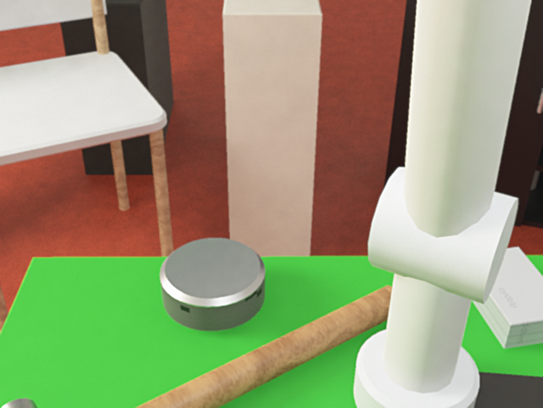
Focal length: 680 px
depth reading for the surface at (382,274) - 599 millimeters
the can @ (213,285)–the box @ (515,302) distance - 236 millimeters
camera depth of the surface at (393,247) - 386 millimeters
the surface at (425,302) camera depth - 403 millimeters
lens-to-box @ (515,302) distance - 532 millimeters
